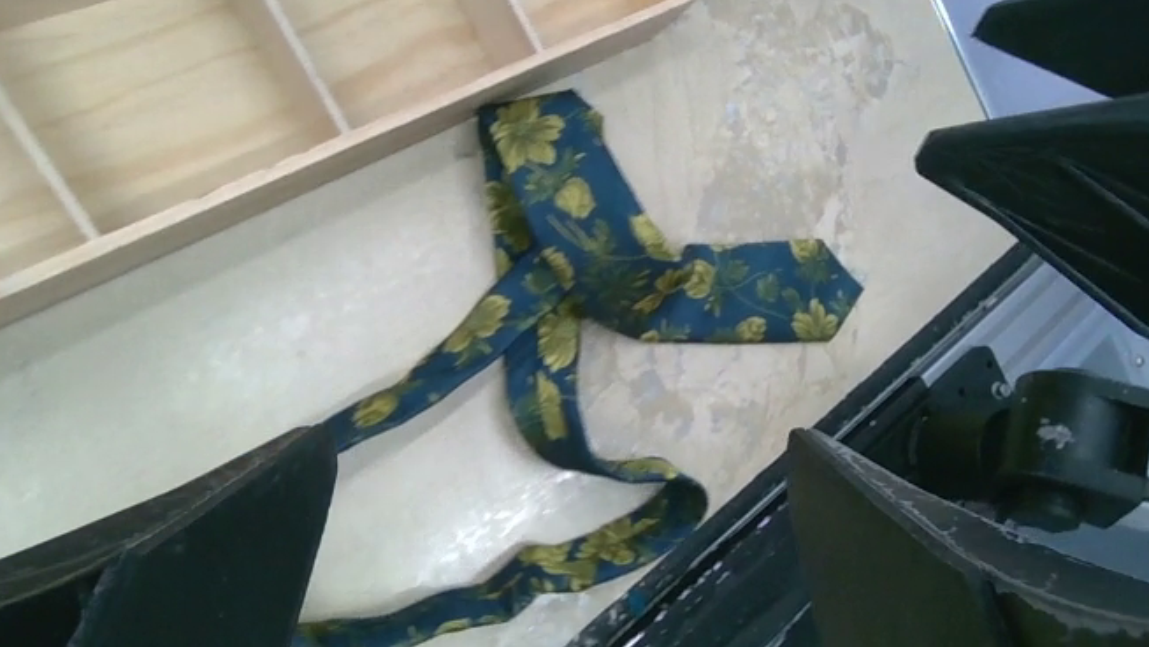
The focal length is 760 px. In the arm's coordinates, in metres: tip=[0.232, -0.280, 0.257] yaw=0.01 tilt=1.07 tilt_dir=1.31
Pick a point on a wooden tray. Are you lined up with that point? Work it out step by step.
Wooden tray: at (137, 57)
Spot straight below the gripper: (352, 442)
Error right in the picture ≈ -0.106 m
Error up in the picture ≈ 0.172 m
Picture right, in the arm's axes = (cos(yaw), sin(yaw)) = (cos(0.01), sin(0.01)) = (1.000, 0.010)
Picture up, in the arm's axes = (-sin(yaw), cos(yaw)) = (-0.010, 1.000)
Move = error right · picture right + error up · picture up = -0.106 · (1.000, 0.010) + 0.172 · (-0.010, 1.000) = (-0.108, 0.171) m
Goal = tip + move = (0.232, -0.280) + (-0.108, 0.171) = (0.124, -0.109) m
Distance to move = √((-0.108)² + 0.171²) = 0.202 m
Lined up (within 0.02 m)? 0.202 ≥ 0.02, so no
